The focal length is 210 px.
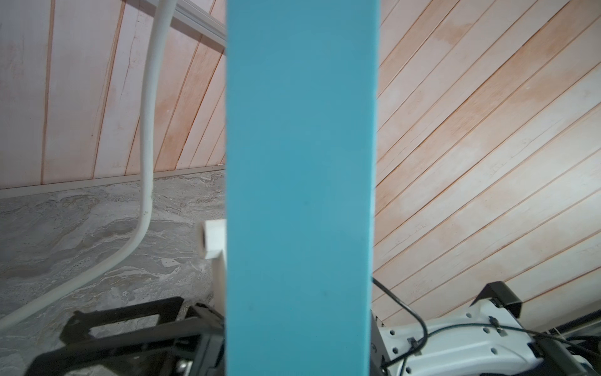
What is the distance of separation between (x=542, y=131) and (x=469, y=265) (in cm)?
37.6

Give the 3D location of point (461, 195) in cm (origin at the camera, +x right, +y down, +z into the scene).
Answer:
(48.7, 0.7, 61.3)

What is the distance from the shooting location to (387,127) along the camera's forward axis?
66.3 centimetres

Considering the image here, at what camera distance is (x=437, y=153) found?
0.620 m

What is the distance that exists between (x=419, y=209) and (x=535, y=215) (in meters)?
0.263

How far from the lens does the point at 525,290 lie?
588 mm

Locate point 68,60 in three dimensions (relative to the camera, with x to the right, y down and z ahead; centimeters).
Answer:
(-33.2, -18.1, 30.8)

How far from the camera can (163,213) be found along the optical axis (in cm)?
49.9

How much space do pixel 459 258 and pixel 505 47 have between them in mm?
536

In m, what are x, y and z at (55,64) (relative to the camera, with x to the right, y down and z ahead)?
(-0.342, -0.172, 0.300)

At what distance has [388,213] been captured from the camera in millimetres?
707

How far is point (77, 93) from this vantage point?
0.341 meters

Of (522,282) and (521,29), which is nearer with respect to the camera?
(521,29)

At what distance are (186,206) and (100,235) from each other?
185 millimetres

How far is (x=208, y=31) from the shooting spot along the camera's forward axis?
399mm

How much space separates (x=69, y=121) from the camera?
0.357 metres

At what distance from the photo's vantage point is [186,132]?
570 mm

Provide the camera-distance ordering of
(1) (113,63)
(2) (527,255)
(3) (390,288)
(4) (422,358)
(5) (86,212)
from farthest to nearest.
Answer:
(3) (390,288)
(2) (527,255)
(5) (86,212)
(1) (113,63)
(4) (422,358)

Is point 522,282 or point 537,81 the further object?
point 522,282

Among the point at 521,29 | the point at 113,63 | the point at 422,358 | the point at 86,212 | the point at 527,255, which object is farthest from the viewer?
the point at 527,255

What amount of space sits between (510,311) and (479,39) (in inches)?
23.98

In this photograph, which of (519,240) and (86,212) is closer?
(86,212)

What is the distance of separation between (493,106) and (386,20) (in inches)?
14.35
